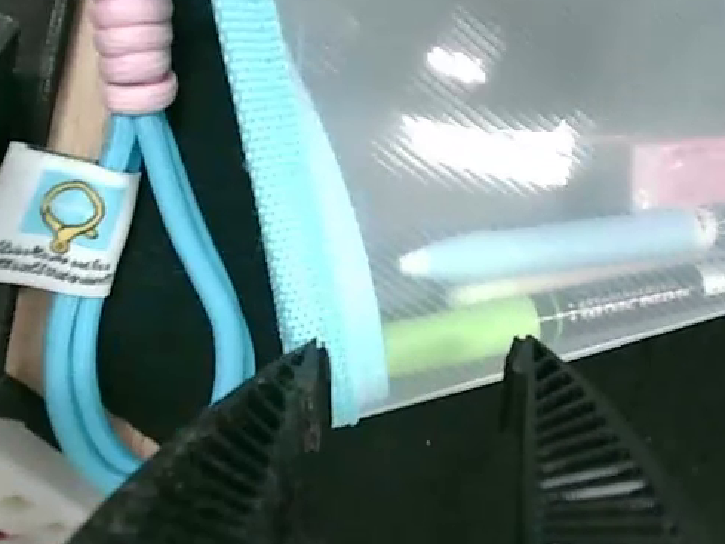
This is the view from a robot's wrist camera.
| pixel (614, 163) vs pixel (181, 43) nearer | Pixel (181, 43). |
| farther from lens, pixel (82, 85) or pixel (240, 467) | Pixel (82, 85). |
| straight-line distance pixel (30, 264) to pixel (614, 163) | 14.1 centimetres. |
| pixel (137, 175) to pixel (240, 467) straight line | 7.1 centimetres. |
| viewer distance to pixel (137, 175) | 14.2 centimetres. |
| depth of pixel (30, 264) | 13.9 centimetres. |
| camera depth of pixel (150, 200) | 15.3 centimetres. |
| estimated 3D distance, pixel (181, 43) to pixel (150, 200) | 3.5 centimetres. |
